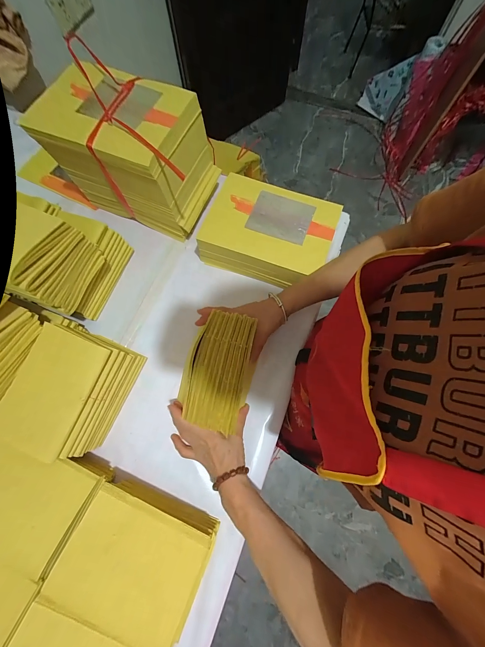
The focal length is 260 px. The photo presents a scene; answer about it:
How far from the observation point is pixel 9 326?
13.69 inches

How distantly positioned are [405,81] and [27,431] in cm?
244.8

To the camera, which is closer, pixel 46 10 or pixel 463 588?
pixel 463 588

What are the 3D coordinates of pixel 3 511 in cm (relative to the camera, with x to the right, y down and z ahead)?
(-30.6, 24.1, 33.5)

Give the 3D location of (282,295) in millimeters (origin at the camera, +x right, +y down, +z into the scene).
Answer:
(65, -46, 425)

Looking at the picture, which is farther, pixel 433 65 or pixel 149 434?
pixel 433 65

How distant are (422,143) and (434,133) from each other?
0.081 m

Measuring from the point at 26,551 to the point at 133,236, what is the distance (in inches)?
21.30

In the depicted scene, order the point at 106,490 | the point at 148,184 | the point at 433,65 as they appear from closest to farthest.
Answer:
the point at 106,490
the point at 148,184
the point at 433,65

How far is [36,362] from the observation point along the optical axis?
1.238ft

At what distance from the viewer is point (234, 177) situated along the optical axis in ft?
1.634

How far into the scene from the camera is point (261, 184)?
0.497 meters

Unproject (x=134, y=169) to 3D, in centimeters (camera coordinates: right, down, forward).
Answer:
(-16.2, -23.1, 39.3)

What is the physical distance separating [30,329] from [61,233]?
14.3 centimetres

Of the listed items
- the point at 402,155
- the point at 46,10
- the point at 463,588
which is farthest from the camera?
the point at 402,155

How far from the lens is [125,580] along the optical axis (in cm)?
31.8

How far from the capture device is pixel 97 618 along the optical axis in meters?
0.304

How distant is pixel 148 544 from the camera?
0.330 meters

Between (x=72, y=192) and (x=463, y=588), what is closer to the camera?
(x=463, y=588)

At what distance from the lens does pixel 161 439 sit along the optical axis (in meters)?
0.452

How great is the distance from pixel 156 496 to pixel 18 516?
0.170 m

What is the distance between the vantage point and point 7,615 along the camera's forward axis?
30.5cm

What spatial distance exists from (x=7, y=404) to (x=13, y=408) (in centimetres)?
1.2
